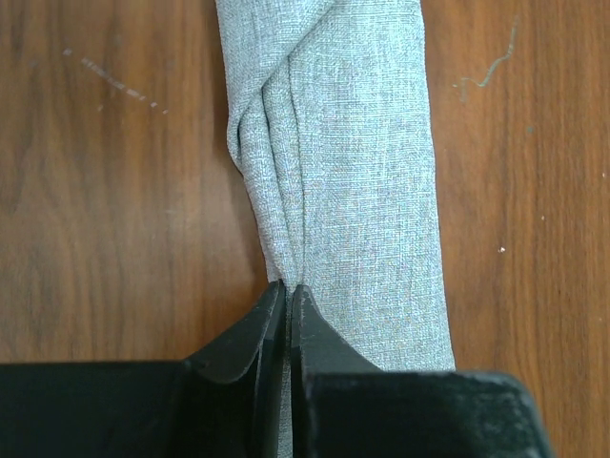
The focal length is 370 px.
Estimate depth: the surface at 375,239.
0.155 metres
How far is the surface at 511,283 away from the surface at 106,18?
0.221 metres
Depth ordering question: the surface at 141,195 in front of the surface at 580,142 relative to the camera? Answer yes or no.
yes
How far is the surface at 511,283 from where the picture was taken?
0.188 metres
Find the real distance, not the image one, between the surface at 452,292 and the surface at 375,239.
0.055 metres
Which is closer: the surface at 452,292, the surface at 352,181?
the surface at 352,181
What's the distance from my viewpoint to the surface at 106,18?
0.149 metres
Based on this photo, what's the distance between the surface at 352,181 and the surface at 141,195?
0.086 metres
